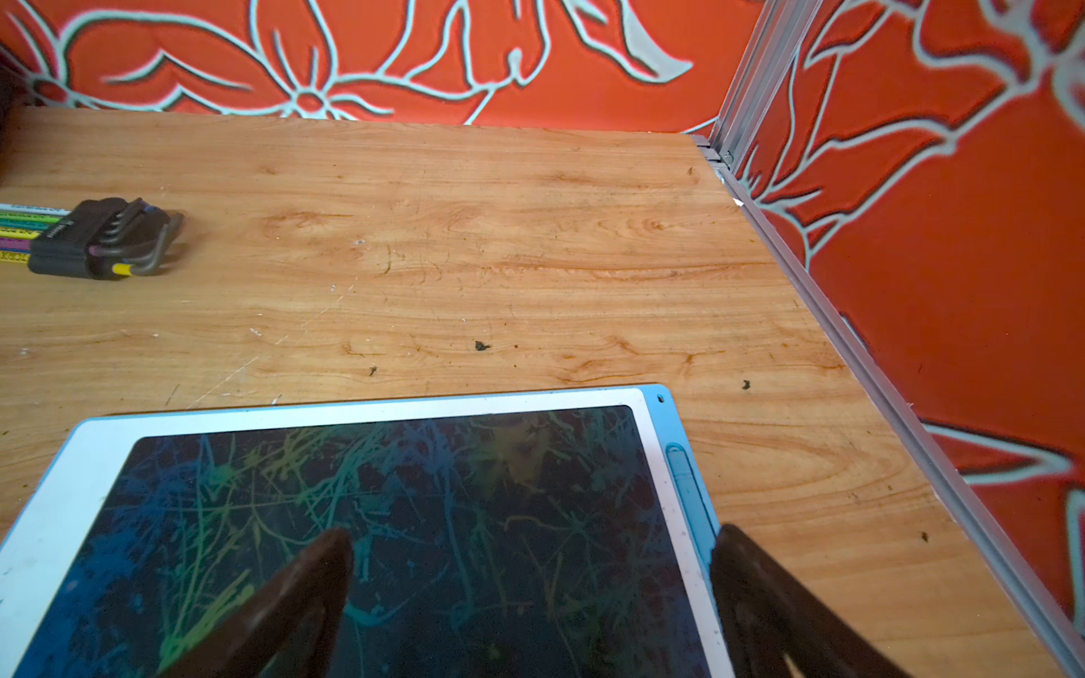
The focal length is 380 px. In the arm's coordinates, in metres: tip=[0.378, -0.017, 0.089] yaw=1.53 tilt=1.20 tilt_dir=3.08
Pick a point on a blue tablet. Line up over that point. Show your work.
Blue tablet: at (365, 487)
Going straight down, the gripper lands at: (523, 601)
Gap right in the image ~ -0.071 m
Gap up in the image ~ 0.037 m
Image right, in the arm's axes = (cos(yaw), sin(yaw)) = (cos(1.53), sin(1.53)) = (0.041, 0.999)
Image up, in the arm's axes = (-sin(yaw), cos(yaw)) = (-0.999, 0.041)
Move = gap right * image right + gap up * image up = -0.071 * (0.041, 0.999) + 0.037 * (-0.999, 0.041) = (-0.040, -0.069) m
Target = tip + move = (0.378, -0.017) + (-0.040, -0.069) = (0.338, -0.086) m
Distance to move = sqrt((-0.040)**2 + (-0.069)**2) = 0.080 m
Lined up to begin with (within 0.02 m)? 0.080 >= 0.02, so no
